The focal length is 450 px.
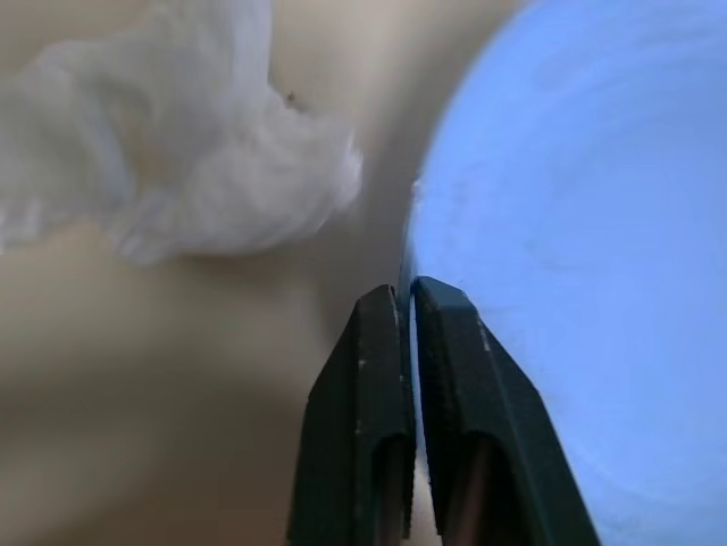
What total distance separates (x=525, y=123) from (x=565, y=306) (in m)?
0.049

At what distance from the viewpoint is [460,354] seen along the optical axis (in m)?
0.069

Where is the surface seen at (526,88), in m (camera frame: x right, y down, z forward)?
(0.043, -0.047, 0.113)

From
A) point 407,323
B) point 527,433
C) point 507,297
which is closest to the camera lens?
point 527,433

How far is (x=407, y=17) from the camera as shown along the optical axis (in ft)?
0.448

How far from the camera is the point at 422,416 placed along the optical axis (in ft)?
0.255

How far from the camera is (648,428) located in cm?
12.1

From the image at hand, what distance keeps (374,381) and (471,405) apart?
0.56 inches

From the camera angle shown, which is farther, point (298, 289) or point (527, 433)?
point (298, 289)

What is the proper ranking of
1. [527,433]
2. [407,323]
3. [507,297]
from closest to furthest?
[527,433]
[407,323]
[507,297]

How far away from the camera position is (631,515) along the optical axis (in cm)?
11.8

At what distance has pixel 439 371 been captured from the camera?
0.069m

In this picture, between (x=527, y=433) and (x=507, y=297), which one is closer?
(x=527, y=433)

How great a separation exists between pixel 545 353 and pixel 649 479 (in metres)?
0.049

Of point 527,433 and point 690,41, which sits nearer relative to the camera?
point 527,433

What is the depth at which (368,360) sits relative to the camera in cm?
6.8

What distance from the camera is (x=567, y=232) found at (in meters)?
0.122

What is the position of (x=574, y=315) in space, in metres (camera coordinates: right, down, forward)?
(0.057, 0.011, 0.118)

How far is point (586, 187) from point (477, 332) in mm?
77

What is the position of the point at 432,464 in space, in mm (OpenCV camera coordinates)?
(12, 31, 72)

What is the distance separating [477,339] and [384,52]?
0.318 feet

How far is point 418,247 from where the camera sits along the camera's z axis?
10.0 centimetres
